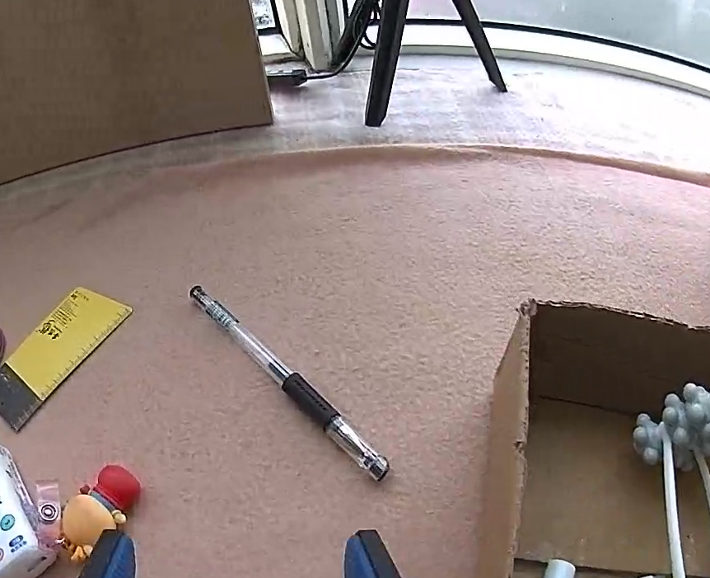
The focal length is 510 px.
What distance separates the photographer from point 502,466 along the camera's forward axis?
17.9 centimetres

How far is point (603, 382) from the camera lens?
0.707 ft

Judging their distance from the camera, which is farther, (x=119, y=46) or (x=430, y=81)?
(x=430, y=81)

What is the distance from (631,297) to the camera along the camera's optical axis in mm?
280

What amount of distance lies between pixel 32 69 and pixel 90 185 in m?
0.118

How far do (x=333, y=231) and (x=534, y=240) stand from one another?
0.125m

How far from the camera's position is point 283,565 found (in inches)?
7.35

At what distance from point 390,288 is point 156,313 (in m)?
0.132

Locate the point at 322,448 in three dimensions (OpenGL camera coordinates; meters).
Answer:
(-0.014, -0.072, -0.221)

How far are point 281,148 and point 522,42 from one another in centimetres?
31.1

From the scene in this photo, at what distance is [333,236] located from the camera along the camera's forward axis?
30.7 centimetres

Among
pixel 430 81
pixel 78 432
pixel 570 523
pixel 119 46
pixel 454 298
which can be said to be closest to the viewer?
pixel 570 523

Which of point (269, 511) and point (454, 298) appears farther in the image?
point (454, 298)

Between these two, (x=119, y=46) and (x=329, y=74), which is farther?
(x=329, y=74)

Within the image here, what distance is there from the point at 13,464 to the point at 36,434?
0.022 m

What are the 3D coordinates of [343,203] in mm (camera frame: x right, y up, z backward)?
(-6, 55, -327)

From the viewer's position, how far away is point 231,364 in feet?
0.823

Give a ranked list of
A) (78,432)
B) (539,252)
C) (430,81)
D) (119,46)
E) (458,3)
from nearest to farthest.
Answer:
(78,432), (539,252), (119,46), (458,3), (430,81)

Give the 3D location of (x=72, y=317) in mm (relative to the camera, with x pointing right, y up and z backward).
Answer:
(-168, -12, -273)

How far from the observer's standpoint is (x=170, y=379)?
0.805ft

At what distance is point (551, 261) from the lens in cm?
29.5

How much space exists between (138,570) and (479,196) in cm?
29.6

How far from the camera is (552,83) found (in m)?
0.456
